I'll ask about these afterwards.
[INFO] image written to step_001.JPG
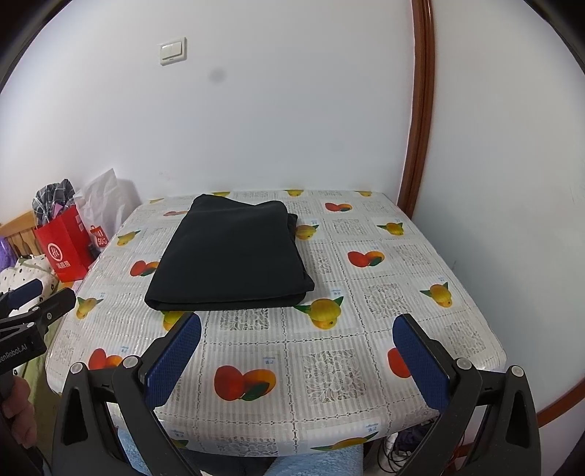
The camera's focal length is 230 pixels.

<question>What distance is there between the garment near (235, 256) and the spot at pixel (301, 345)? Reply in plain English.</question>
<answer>Straight-line distance, the garment near (235, 256) to the spot at pixel (301, 345): 0.189 m.</answer>
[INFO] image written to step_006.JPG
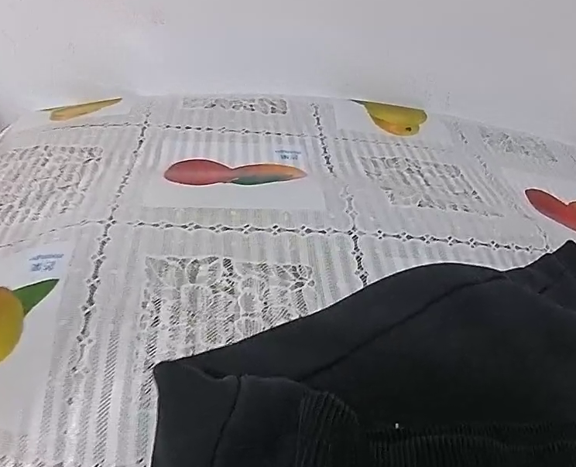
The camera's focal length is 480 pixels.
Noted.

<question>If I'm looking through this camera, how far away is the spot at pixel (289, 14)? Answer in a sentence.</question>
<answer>As far as I can tell, the spot at pixel (289, 14) is 0.346 m from the camera.</answer>
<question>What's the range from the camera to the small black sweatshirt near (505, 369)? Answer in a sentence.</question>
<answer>The small black sweatshirt near (505, 369) appears at a camera distance of 0.163 m.</answer>
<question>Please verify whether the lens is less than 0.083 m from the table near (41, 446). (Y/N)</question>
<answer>N</answer>
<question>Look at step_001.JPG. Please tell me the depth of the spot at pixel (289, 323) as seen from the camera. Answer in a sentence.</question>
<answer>The camera sees the spot at pixel (289, 323) at a depth of 0.337 m.</answer>
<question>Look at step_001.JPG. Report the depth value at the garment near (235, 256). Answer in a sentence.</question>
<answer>From the lens, the garment near (235, 256) is about 0.386 m away.</answer>
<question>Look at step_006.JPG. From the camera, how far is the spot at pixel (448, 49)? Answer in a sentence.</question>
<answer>Relative to the camera, the spot at pixel (448, 49) sits at a depth of 0.368 m.</answer>
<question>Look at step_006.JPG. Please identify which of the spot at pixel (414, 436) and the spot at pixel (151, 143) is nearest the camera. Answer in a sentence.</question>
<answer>Between the spot at pixel (414, 436) and the spot at pixel (151, 143), the one more in the foreground is the spot at pixel (414, 436).</answer>
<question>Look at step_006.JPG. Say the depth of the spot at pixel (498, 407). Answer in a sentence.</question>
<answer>The depth of the spot at pixel (498, 407) is 0.148 m.</answer>
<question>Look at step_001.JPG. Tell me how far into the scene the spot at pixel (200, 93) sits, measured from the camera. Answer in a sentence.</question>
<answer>In camera coordinates, the spot at pixel (200, 93) has a depth of 0.535 m.</answer>
